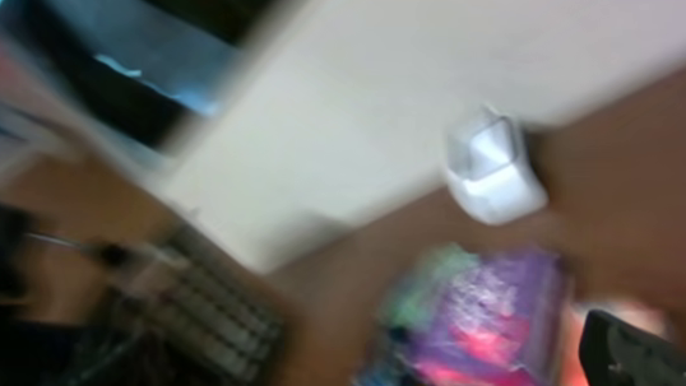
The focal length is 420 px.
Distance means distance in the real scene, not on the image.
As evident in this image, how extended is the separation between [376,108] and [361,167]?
134 millimetres

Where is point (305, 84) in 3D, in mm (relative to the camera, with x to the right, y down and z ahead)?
(-62, -182, 703)

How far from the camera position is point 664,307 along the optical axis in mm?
292

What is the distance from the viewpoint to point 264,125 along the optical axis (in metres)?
0.799

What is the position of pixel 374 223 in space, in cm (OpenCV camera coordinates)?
(6.4, 6.2, 83.3)

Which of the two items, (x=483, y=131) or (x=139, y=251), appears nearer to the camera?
(x=139, y=251)

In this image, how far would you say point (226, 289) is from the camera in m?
0.635

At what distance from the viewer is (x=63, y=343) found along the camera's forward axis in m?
0.282

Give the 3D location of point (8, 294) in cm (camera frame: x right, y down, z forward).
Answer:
(-21.8, 6.7, 27.6)

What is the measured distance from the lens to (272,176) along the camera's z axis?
887 millimetres

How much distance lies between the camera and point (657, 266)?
0.318 m

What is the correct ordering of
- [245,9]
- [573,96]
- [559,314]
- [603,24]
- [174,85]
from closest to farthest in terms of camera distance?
[559,314] → [603,24] → [573,96] → [245,9] → [174,85]

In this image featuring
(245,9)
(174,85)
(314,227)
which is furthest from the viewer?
(314,227)

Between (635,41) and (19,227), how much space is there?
63.4cm

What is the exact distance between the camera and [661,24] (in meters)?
0.462

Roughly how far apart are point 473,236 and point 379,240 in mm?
246

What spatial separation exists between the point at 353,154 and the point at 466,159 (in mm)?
271

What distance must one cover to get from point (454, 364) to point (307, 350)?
37.3 cm

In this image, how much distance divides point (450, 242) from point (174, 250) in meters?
0.393

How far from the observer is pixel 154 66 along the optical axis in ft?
2.704

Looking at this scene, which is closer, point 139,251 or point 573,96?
point 139,251

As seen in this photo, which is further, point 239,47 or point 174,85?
point 174,85

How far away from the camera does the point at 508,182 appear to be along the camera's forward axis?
1.559 ft
